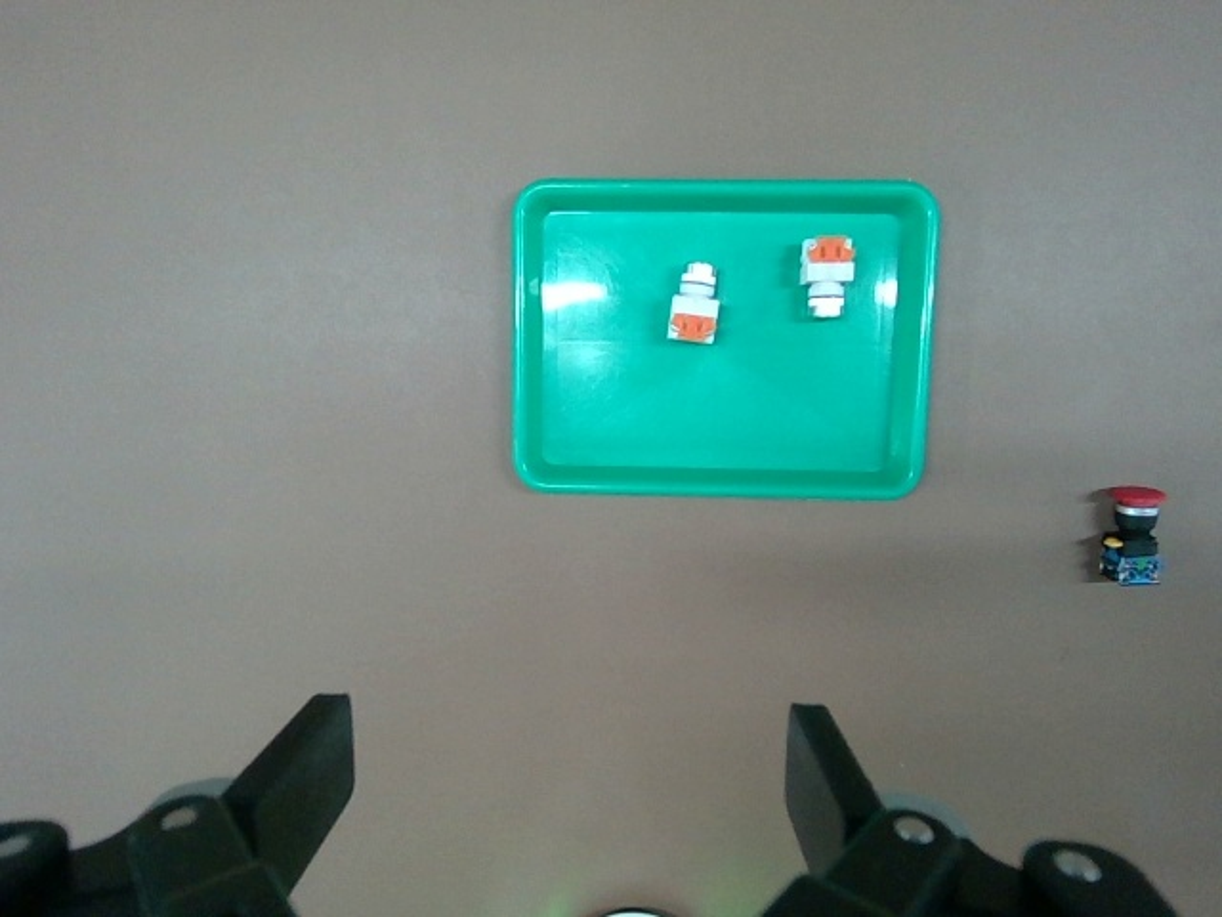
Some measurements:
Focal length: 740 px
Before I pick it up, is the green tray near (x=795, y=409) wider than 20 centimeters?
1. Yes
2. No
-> 1
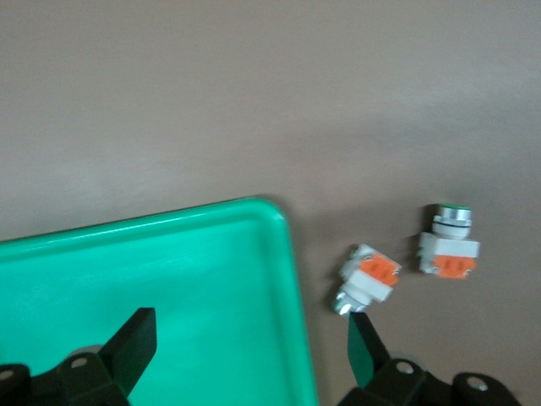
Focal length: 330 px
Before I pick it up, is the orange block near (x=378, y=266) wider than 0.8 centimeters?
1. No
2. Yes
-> 2
